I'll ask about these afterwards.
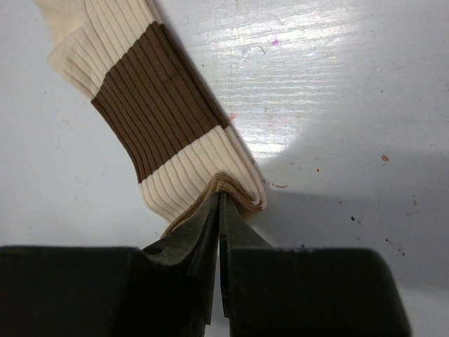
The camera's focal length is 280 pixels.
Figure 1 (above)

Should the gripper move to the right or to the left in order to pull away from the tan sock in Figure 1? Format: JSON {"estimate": "right"}
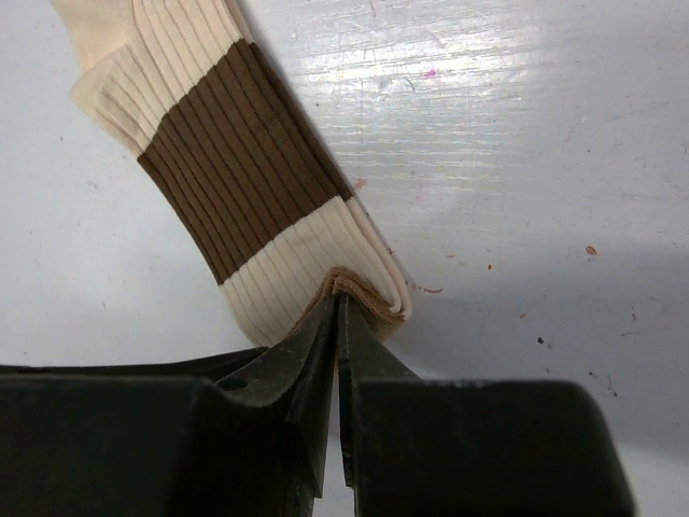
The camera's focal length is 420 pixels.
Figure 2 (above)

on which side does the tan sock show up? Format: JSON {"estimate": "left"}
